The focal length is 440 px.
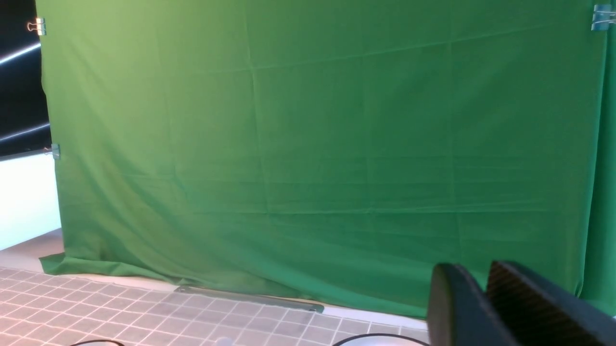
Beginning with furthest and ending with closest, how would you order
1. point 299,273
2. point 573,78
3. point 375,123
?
point 299,273, point 375,123, point 573,78

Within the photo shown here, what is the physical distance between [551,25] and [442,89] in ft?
0.52

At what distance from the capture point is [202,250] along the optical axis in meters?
0.84

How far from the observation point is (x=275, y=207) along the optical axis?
2.541ft

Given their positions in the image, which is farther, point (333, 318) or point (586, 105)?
point (333, 318)

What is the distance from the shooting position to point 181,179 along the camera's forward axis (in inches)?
32.44

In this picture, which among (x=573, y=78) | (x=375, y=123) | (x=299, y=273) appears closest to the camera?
(x=573, y=78)

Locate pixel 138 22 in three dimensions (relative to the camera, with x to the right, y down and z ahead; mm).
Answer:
(-316, -283, 781)

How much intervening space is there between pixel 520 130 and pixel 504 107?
1.57 inches

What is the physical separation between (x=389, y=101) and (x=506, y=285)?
23.26 inches

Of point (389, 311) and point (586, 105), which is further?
point (389, 311)

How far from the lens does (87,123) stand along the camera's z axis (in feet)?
2.87

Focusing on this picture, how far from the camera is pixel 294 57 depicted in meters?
0.70

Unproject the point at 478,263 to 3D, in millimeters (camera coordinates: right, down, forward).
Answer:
(252, 128, 681)

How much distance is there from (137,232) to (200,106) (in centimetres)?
30.2

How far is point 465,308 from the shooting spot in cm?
8.6

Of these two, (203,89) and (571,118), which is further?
(203,89)

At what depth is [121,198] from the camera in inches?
34.62

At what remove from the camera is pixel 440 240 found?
2.274ft

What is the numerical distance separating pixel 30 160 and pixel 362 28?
2.884 ft

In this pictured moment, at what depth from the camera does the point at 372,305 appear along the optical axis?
75.1cm

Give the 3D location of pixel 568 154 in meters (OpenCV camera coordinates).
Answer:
(0.348, -0.037, 0.607)

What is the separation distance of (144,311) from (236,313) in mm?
164
